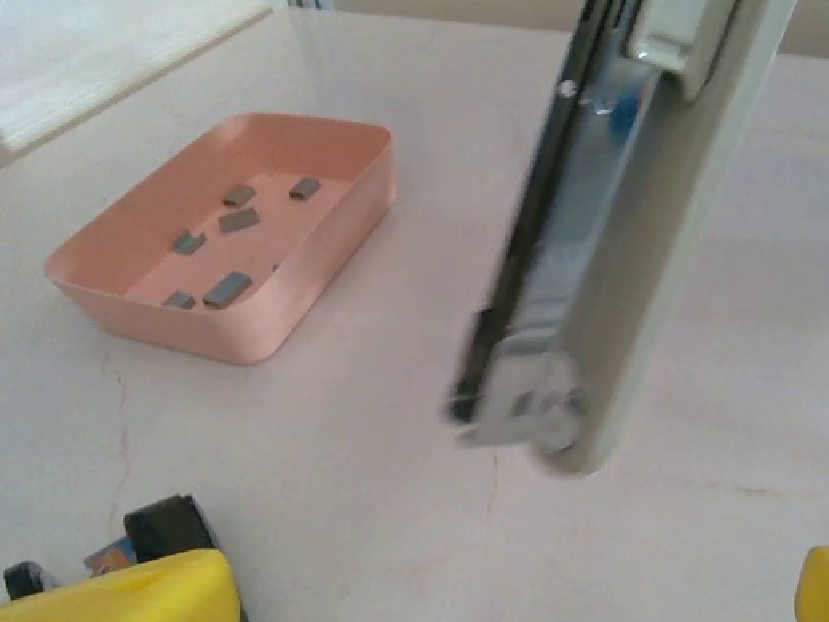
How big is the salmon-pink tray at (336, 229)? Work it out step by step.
Physical size ≈ 19.4 cm
Opposite edges: (121, 335), (384, 127)
Apparent size = √((384 − 121)² + (335 − 127)²) = 335 px
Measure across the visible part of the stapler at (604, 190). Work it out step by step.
Physical size ≈ 3.6 cm
Opposite edges: (533, 162), (691, 226)
Apparent size = √((691 − 533)² + (226 − 162)²) = 170 px
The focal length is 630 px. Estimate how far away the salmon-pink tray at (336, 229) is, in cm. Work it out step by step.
Distance from the camera = focal length × physical size / apparent size = 630 × 19.4 / 335 = 36.5 cm
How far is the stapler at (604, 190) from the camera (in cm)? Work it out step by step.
Distance from the camera = focal length × physical size / apparent size = 630 × 3.6 / 170 = 13.3 cm
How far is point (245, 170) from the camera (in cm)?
43.6
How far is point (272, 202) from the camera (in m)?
0.42
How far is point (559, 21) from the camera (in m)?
0.64
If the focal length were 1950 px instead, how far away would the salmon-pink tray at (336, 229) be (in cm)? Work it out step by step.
Distance from the camera = focal length × physical size / apparent size = 1950 × 19.4 / 335 = 112.9 cm
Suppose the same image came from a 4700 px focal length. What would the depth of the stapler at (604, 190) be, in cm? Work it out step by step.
Distance from the camera = focal length × physical size / apparent size = 4700 × 3.6 / 170 = 99.5 cm
